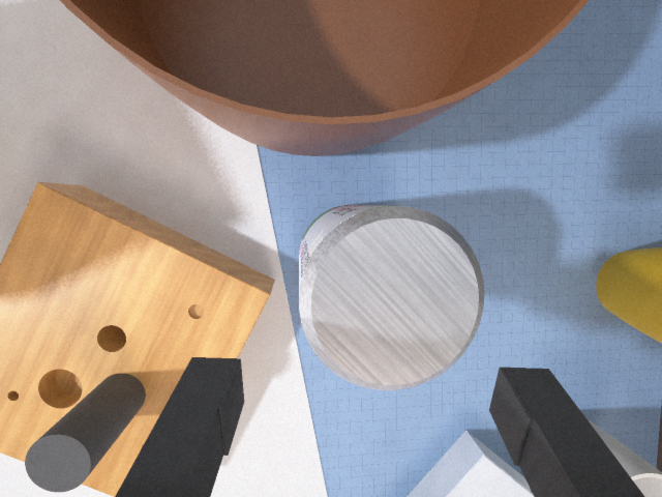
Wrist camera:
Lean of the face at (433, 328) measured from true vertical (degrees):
90
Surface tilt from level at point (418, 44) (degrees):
0
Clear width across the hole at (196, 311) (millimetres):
8
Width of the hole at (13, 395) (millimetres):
6
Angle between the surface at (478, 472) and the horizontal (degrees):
1
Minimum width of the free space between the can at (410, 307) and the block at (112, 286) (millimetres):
18
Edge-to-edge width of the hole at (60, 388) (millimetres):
22
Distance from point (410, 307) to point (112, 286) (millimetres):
158
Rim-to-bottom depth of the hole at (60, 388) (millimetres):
14
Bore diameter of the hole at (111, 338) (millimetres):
15
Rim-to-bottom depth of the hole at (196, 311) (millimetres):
3
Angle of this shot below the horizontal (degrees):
82
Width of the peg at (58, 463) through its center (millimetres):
25
